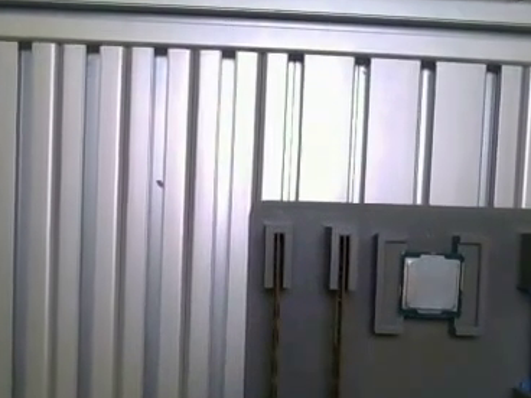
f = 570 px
To get the processor out of the picture by the shortest sideways route, do I slide it right or left? -> right
For someone facing the lens head-on, which arm, left or right, would have to reach across their body to touch the processor? -> right
